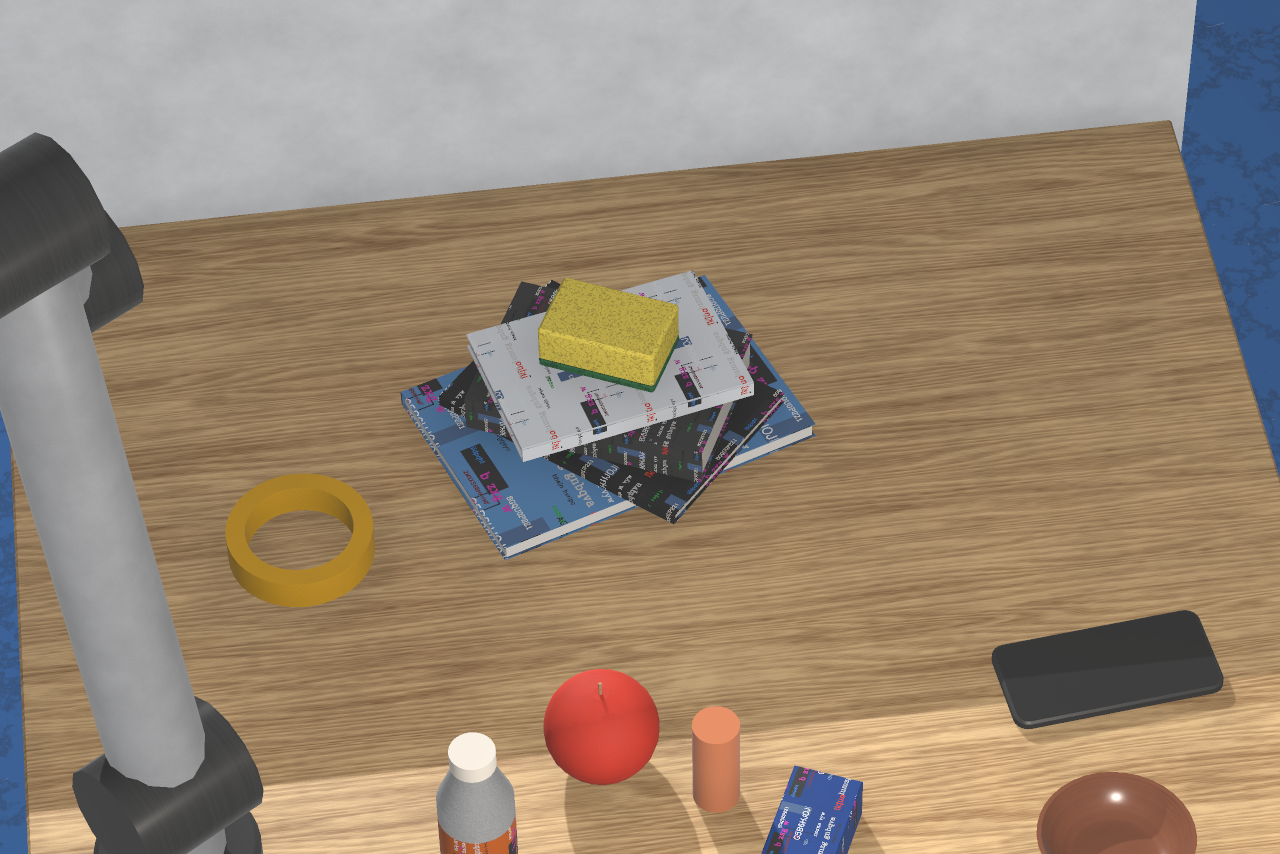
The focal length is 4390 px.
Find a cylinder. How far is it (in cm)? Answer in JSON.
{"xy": [716, 759], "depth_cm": 287.5}
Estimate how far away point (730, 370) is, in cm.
309.8
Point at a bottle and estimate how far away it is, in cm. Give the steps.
Position in the image: (475, 801)
Opposite edges: (436, 796), (513, 791)
Span in pixels = √((513 − 436)² + (796 − 791)²) = 77 px
Physical span ≈ 4.9 cm
Distance = focal length × physical span / span in pixels = 4390 × 4.9 / 77 = 279.4 cm
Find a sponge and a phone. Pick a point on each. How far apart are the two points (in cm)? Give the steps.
Sponge: pixel (608, 334), depth ≈ 307.3 cm
Phone: pixel (1107, 669), depth ≈ 298.4 cm
Gap in the image plane ≈ 41.0 cm
Depth gap = 307.3 − 298.4 = 8.9 cm
Straight-line distance = √(gap in the image plane² + depth gap²) = √(41.0² + 8.9²) = 42.0 cm
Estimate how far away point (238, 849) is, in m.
2.860
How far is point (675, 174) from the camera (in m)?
3.325
